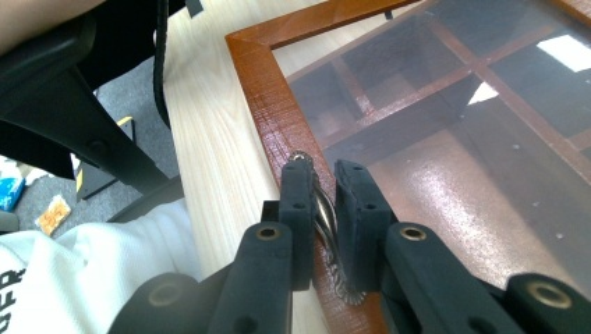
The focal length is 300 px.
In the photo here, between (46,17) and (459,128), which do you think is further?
(46,17)

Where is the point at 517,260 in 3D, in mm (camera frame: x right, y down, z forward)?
(120, 51, 161)

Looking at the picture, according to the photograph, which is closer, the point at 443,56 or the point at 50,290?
the point at 443,56

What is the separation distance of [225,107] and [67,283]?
0.229 m

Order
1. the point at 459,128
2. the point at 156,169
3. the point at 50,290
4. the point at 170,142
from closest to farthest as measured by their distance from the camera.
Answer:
the point at 459,128
the point at 50,290
the point at 156,169
the point at 170,142

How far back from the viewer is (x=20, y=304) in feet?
0.860

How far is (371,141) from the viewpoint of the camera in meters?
0.217

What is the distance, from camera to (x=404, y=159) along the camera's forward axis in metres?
0.204

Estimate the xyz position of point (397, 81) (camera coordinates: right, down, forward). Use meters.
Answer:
(0.081, -0.067, 0.237)

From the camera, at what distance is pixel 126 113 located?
1.825 m

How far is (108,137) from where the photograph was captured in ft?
1.469

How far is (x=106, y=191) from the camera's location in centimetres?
155.2

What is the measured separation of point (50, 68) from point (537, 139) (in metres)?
0.432

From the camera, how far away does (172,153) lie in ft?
5.013

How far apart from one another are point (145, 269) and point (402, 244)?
338 millimetres

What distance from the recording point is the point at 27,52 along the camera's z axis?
30.4 cm

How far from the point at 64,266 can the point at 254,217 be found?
0.214m

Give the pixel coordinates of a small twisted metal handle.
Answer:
[325, 215]
